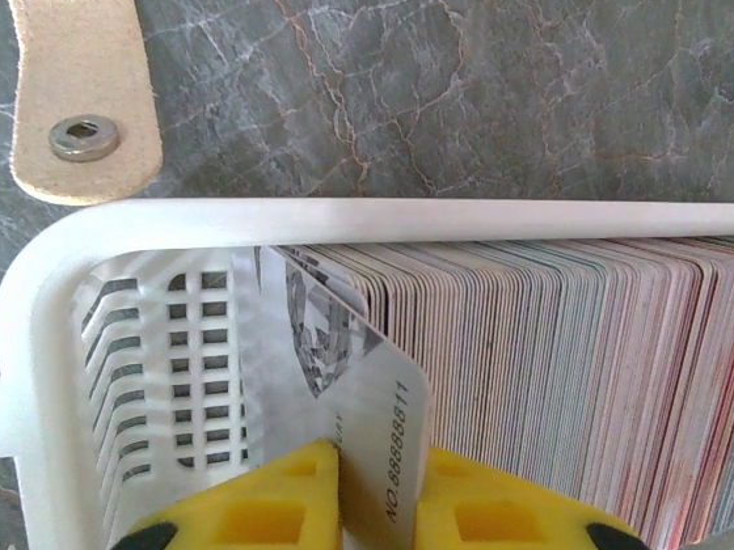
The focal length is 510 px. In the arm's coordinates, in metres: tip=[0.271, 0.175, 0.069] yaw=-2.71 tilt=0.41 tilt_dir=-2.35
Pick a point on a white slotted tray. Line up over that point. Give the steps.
White slotted tray: at (349, 215)
Going straight down, the gripper lands at: (305, 346)
Gap right in the image: about -0.001 m
Gap up in the image: about 0.044 m
Image right, in the arm's axes = (cos(yaw), sin(yaw)) = (cos(-2.71), sin(-2.71)) = (-0.908, -0.418)
Image up, in the arm's axes = (-sin(yaw), cos(yaw)) = (0.418, -0.908)
Move = gap right * image right + gap up * image up = -0.001 * (-0.908, -0.418) + 0.044 * (0.418, -0.908) = (0.019, -0.040) m
Target = tip + move = (0.271, 0.175) + (0.019, -0.040) = (0.290, 0.135) m
Length of the move = sqrt(0.019^2 + (-0.040)^2) = 0.044 m
Already lined up (within 0.02 m)? 0.044 >= 0.02, so no
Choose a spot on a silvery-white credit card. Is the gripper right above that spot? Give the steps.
Silvery-white credit card: at (375, 398)
Going straight down, the gripper lands at: (305, 346)
Gap right in the image: about -0.005 m, after correcting for the viewing angle (in raw pixels, the point is right of the landing spot)
Gap up in the image: about 0.022 m, after correcting for the viewing angle (in raw pixels, the point is below the landing spot)
Image right, in the arm's axes = (cos(yaw), sin(yaw)) = (cos(-2.71), sin(-2.71)) = (-0.908, -0.418)
Image up, in the arm's axes = (-sin(yaw), cos(yaw)) = (0.418, -0.908)
Move = gap right * image right + gap up * image up = -0.005 * (-0.908, -0.418) + 0.022 * (0.418, -0.908) = (0.014, -0.018) m
Target = tip + move = (0.271, 0.175) + (0.014, -0.018) = (0.285, 0.157) m
Length of the move = sqrt(0.014^2 + (-0.018)^2) = 0.023 m
Lined up (within 0.02 m)? 0.023 >= 0.02, so no
